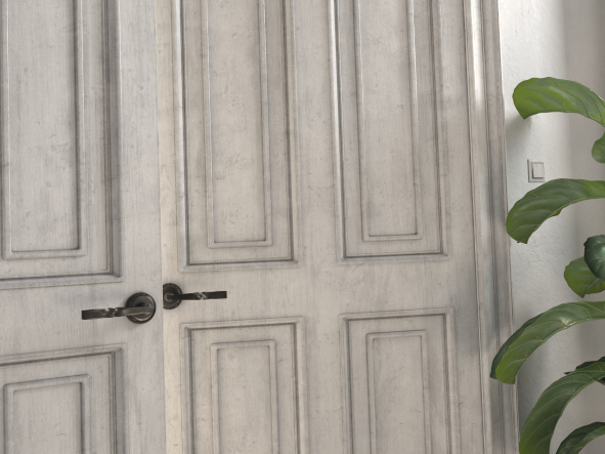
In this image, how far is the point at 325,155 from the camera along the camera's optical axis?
2.90 m

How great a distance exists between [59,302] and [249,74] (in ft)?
3.27

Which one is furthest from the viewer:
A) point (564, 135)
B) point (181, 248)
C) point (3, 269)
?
point (564, 135)

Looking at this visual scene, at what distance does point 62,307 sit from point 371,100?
3.94 ft

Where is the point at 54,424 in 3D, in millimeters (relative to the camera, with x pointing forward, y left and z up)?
(2292, 596, -476)

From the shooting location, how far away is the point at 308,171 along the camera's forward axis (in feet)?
9.48

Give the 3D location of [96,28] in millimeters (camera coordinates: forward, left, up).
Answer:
(2363, 528, 512)

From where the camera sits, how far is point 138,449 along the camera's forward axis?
93.5 inches

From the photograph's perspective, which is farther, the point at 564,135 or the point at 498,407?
the point at 564,135

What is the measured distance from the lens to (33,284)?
2247 millimetres

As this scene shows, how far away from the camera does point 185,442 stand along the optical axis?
2824 mm

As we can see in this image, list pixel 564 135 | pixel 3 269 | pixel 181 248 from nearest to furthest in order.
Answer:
pixel 3 269, pixel 181 248, pixel 564 135

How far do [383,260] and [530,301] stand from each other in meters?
0.56

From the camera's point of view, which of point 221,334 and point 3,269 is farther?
point 221,334

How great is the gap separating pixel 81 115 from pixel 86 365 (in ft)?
2.05

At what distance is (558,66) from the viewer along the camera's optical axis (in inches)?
125

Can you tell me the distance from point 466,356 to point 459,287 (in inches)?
8.8

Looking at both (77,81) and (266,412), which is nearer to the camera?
(77,81)

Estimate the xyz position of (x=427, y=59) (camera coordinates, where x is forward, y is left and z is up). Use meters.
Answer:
(2.97, -0.41, 0.55)

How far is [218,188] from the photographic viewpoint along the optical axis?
287 cm

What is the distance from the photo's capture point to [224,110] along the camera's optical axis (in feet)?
9.44

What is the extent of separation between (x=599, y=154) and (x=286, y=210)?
1.00 meters

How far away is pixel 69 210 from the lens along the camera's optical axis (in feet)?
7.61
